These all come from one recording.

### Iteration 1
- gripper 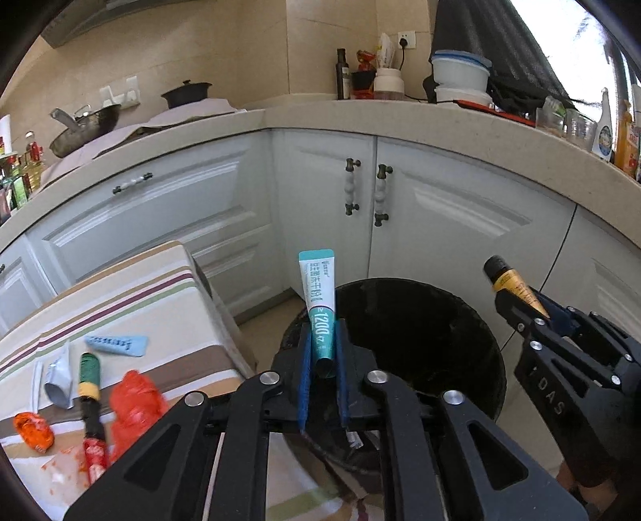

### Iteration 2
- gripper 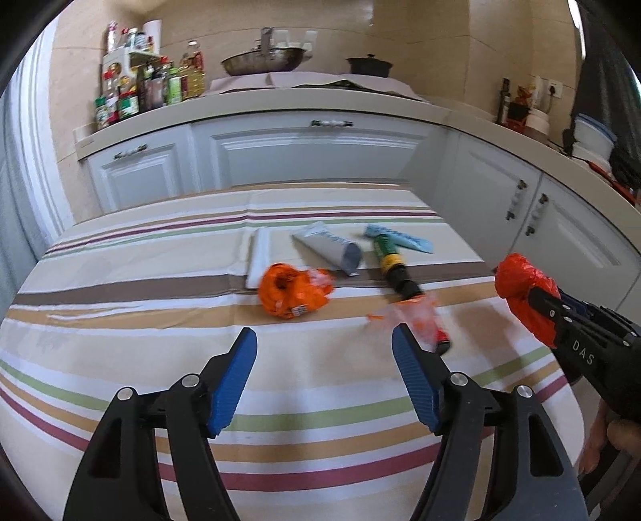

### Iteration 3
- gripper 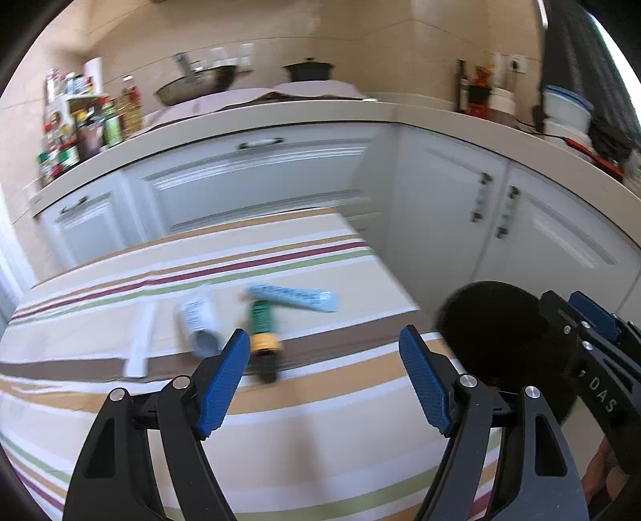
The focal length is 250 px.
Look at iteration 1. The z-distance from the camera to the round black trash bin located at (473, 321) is 28.7 cm.
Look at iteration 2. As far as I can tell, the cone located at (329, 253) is 23.7 cm from the camera.
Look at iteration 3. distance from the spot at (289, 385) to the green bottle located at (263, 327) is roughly 4.9 cm
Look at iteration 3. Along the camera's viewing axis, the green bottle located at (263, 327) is 18.4 cm out.
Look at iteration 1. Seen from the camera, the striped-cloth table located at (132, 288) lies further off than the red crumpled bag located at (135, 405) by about 15.0 cm.
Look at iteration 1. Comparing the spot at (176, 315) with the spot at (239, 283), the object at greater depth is the spot at (239, 283).
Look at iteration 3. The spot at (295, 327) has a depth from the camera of 21.0 cm.
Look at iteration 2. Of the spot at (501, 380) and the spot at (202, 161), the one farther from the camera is the spot at (202, 161).
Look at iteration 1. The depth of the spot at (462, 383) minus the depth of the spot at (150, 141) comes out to -13.9 cm.
